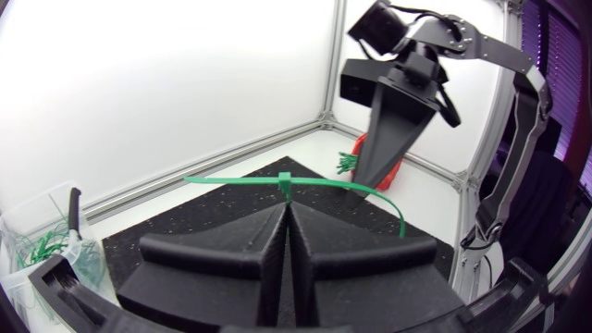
<question>How distant is the spot at 170,61 from the spot at 372,71?
A. 28.0 centimeters
B. 45.2 centimeters
C. 17.3 centimeters</question>
<answer>B</answer>
<question>How far is the spot at 107,157 from me, looking through this camera?
A. 37.3 centimeters
B. 24.0 centimeters
C. 15.4 centimeters</question>
<answer>A</answer>
<question>Determine the distance from the spot at 289,153 to the spot at 118,159.
A. 112.0 centimeters
B. 54.5 centimeters</question>
<answer>B</answer>
<question>how far is it the spot at 311,67 to the spot at 107,157
A. 36.8 centimeters
B. 341.6 centimeters
C. 162.6 centimeters
D. 77.4 centimeters</question>
<answer>D</answer>
<question>Please compare the spot at 289,153 and the spot at 184,37 and say which is nearer to the camera.
A. the spot at 289,153
B. the spot at 184,37</question>
<answer>B</answer>
<question>How far is the spot at 372,71 from where the picture was taken?
A. 18.8 centimeters
B. 11.0 centimeters
C. 6.4 centimeters
D. 32.2 centimeters</question>
<answer>A</answer>
<question>Is distance camera to the spot at 311,67 smaller than 200 centimeters?
A. No
B. Yes</question>
<answer>B</answer>
